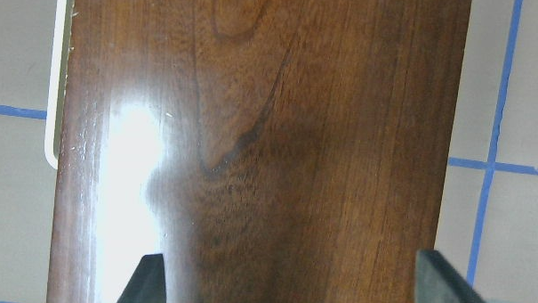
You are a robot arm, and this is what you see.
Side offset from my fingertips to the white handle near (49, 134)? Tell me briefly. About 190 millimeters left, I think.
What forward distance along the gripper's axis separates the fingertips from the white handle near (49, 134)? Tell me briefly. 192 millimeters from the fingertips.
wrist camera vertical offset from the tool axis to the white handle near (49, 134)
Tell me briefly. Roughly 18 millimeters up.
